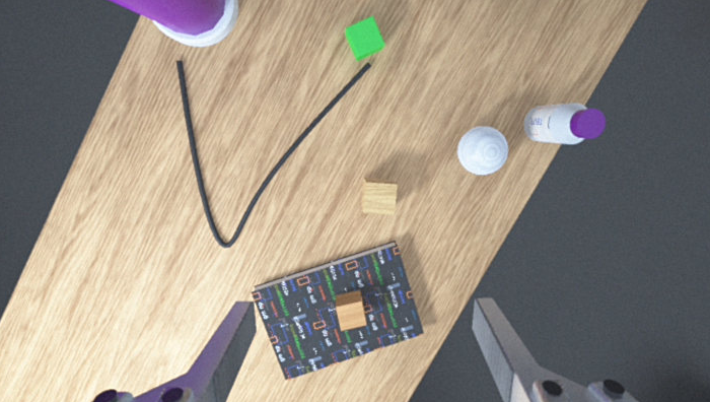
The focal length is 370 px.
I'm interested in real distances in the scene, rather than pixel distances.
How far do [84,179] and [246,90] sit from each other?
209 mm

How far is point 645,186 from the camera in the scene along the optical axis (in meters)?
1.426

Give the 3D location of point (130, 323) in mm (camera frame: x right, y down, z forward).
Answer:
(-273, 148, 481)

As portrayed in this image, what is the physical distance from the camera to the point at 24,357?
48.4 centimetres

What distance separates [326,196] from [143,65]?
0.247 meters

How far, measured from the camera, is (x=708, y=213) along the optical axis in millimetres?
1463

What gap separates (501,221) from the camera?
0.476 m

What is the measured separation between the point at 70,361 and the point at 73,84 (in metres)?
1.126

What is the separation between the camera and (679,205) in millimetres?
1450

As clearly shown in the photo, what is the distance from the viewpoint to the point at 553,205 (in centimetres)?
142.6

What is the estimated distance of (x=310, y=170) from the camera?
451 mm

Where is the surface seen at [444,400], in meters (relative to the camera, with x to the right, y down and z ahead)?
(0.381, 0.835, 1.580)

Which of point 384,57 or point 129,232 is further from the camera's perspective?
point 129,232

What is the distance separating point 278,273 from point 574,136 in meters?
0.375

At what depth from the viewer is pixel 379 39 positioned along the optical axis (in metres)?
0.393

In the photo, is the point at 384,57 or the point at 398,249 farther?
the point at 398,249
